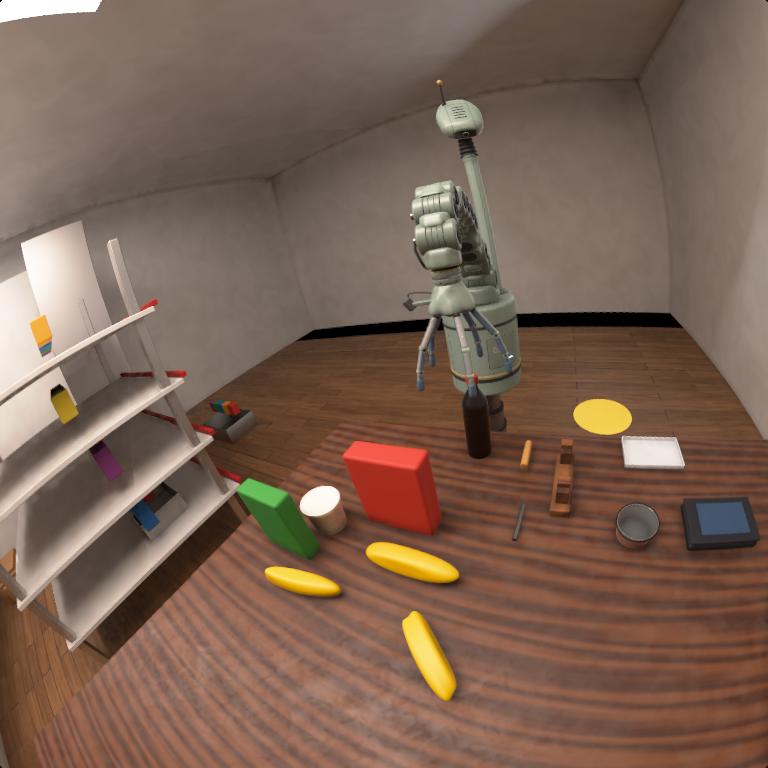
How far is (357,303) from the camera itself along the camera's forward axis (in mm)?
5874

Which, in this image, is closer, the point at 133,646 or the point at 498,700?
the point at 498,700

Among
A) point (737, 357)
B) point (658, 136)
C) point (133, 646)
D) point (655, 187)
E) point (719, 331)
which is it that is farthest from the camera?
point (655, 187)

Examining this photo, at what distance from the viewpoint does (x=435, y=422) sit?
2609 mm

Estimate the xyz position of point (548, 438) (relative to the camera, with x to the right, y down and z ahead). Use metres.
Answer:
(0.483, 0.160, 0.867)

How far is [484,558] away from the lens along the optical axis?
0.593 m

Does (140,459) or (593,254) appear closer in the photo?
(140,459)

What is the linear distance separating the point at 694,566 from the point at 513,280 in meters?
4.597

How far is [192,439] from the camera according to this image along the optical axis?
62.86 inches

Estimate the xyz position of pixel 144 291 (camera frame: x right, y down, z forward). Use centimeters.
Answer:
(-336.3, -129.9, 359.9)

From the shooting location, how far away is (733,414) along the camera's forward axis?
4.843 ft

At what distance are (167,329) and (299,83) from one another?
3648mm

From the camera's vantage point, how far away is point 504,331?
1099 millimetres

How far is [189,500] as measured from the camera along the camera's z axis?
5.802 feet

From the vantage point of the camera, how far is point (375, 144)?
4.174m

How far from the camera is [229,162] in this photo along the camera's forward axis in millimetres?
3709

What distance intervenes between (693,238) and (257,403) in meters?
5.563

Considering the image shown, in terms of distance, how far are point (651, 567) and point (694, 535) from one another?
4.68 inches

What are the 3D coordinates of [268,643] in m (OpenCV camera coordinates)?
(-0.237, 0.533, 0.493)

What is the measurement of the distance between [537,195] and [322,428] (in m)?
4.019

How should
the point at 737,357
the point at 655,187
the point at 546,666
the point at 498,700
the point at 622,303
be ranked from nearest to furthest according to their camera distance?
the point at 498,700 < the point at 546,666 < the point at 737,357 < the point at 655,187 < the point at 622,303

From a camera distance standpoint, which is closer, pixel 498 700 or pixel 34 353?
pixel 498 700

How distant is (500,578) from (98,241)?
518.0cm
